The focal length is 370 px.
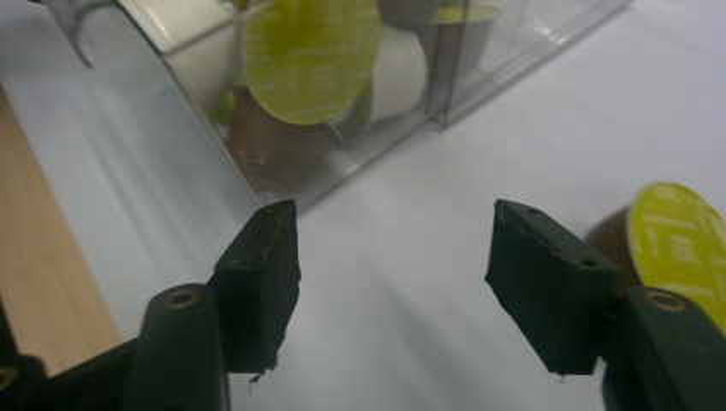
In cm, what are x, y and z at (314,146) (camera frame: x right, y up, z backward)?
(-2.1, 2.5, -16.1)

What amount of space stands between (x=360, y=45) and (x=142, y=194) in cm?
13.7

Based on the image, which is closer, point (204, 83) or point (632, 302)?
point (632, 302)

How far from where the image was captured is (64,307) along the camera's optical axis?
172mm

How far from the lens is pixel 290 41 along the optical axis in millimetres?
115

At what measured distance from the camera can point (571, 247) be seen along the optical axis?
75 mm

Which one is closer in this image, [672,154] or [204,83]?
[204,83]

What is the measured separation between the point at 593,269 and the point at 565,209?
11.9cm

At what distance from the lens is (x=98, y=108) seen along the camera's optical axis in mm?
230

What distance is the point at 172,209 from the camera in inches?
7.23

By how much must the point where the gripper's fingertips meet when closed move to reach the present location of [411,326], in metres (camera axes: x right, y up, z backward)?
(0.011, -0.041, -0.035)

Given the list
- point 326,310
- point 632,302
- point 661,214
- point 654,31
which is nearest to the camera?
point 632,302

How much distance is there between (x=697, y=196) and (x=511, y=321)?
7.9 cm

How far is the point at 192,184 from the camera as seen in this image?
7.56 inches

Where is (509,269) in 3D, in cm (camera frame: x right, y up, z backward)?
(3.6, -1.6, -9.0)

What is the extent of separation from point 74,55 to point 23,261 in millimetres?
157

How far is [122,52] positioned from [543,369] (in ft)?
1.043

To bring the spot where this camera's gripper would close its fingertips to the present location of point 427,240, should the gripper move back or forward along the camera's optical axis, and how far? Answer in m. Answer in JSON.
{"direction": "forward", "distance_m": 0.055}

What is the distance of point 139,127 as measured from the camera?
0.218 metres

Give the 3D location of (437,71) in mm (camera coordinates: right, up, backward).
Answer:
(35, 63, -175)

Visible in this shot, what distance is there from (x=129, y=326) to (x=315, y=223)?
0.289 feet

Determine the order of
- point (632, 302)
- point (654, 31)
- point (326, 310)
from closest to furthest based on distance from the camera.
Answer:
1. point (632, 302)
2. point (326, 310)
3. point (654, 31)

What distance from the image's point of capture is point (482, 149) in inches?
7.68

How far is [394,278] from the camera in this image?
159 mm

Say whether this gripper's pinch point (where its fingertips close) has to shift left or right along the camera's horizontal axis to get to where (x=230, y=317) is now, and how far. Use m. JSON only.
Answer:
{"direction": "left", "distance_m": 0.033}

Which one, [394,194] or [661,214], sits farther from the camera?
[394,194]

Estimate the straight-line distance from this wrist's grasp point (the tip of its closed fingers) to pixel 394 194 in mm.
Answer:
71
